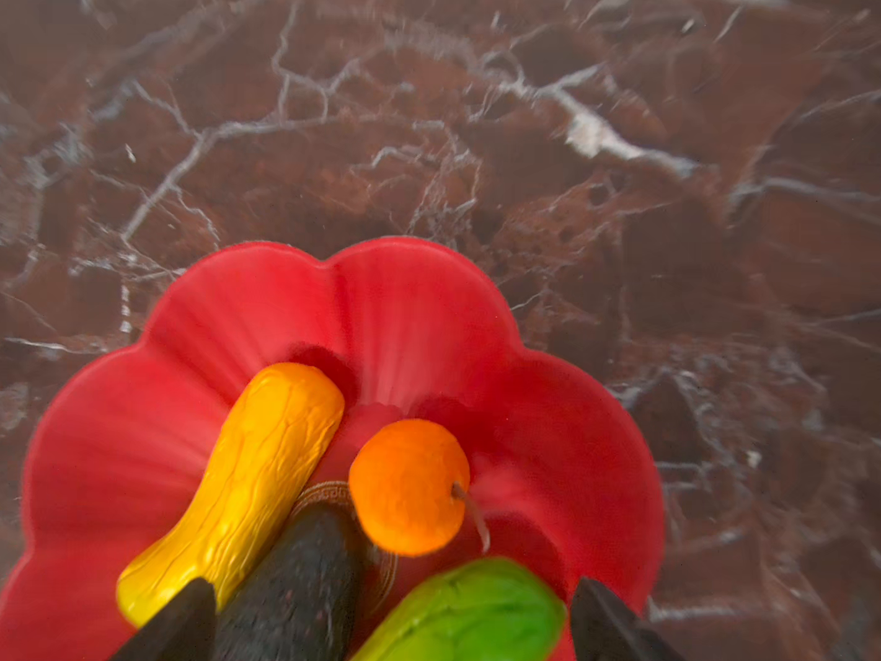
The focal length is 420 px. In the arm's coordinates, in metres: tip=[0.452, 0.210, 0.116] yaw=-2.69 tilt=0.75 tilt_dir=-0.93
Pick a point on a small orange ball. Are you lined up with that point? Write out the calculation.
Small orange ball: pixel (408, 487)
Going straight down, the gripper lands at: (416, 551)
Offset right in the picture ≈ -0.002 m
Offset up in the picture ≈ 0.022 m
Picture right, in the arm's axes = (cos(yaw), sin(yaw)) = (cos(-2.69), sin(-2.69)) = (-0.900, -0.436)
Picture up, in the arm's axes = (-sin(yaw), cos(yaw)) = (0.436, -0.900)
Move = offset right × picture right + offset up × picture up = -0.002 × (-0.900, -0.436) + 0.022 × (0.436, -0.900) = (0.011, -0.019) m
Target = tip + move = (0.452, 0.210) + (0.011, -0.019) = (0.463, 0.191) m
Distance to move = √(0.011² + (-0.019)²) = 0.022 m
Lined up (within 0.02 m)? 0.022 ≥ 0.02, so no
